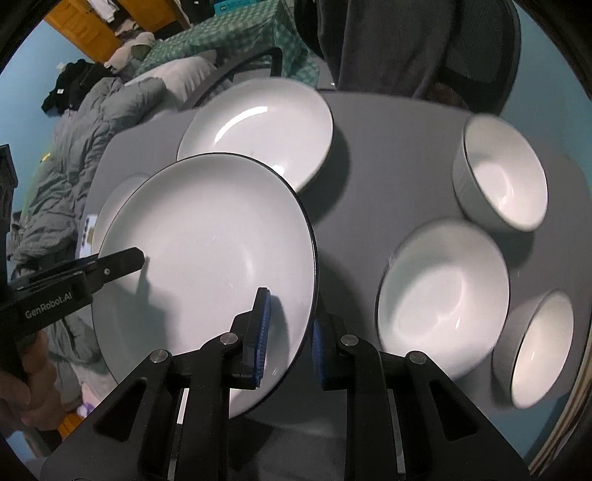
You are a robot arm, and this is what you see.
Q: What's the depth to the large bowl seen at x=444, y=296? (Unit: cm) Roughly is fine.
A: It's roughly 16 cm from the lens.
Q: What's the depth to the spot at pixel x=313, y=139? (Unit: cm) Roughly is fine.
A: It's roughly 20 cm from the lens.
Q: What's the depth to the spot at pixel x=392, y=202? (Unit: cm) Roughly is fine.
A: It's roughly 19 cm from the lens.
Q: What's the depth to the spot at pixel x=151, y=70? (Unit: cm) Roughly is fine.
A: It's roughly 73 cm from the lens.
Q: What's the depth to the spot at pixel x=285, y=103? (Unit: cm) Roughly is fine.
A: It's roughly 20 cm from the lens.
